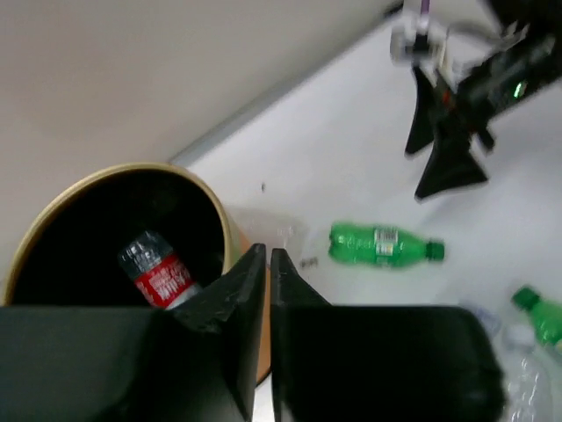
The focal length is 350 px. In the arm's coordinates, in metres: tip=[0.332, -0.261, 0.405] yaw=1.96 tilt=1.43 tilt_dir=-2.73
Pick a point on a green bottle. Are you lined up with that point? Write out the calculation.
Green bottle: at (378, 245)
Where the gripper would land if lowered vertically: (327, 370)
Gap right in the picture ≈ 0.085 m
Gap up in the picture ≈ 0.153 m
Picture right, in the arm's axes = (cos(yaw), sin(yaw)) = (cos(1.96), sin(1.96)) = (-0.379, 0.925)
Picture up, in the arm's axes = (-sin(yaw), cos(yaw)) = (-0.925, -0.379)
Move = gap right × picture right + gap up × picture up = 0.085 × (-0.379, 0.925) + 0.153 × (-0.925, -0.379) = (-0.174, 0.021) m
Goal = tip + move = (0.332, -0.261) + (-0.174, 0.021) = (0.158, -0.240) m
Length of the move = √((-0.174)² + 0.021²) = 0.175 m
Lined up (within 0.02 m)? 0.175 ≥ 0.02, so no
